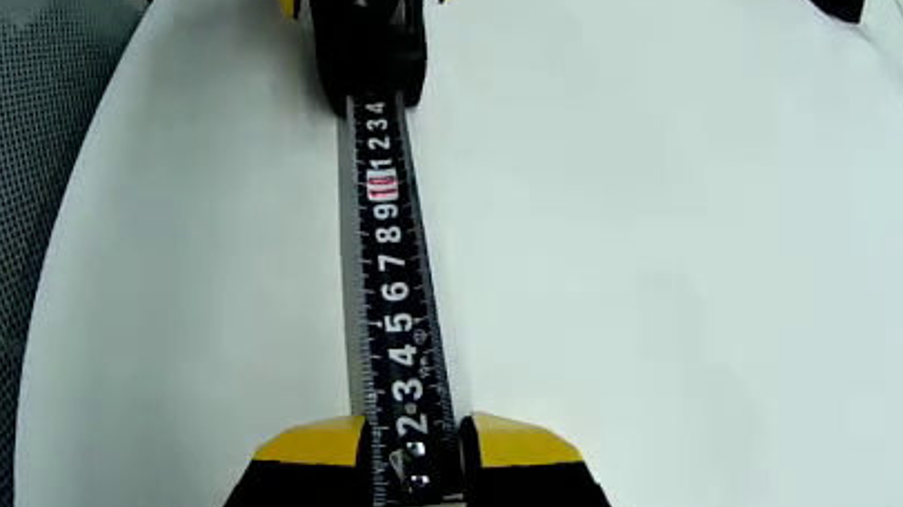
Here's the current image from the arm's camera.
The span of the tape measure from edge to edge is 2.2 cm.
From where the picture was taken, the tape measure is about 13.0 cm away.
